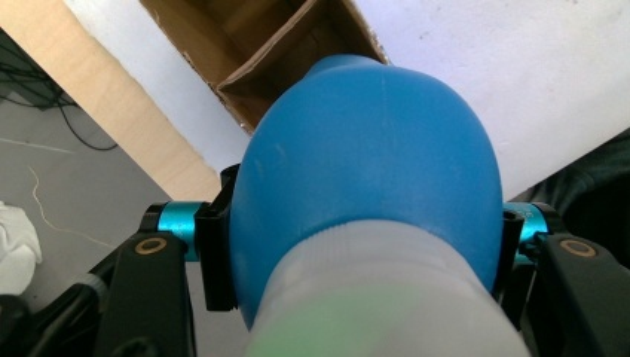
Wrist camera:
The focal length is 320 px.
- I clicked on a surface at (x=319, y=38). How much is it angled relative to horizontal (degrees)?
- 4°
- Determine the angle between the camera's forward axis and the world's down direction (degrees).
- 20°
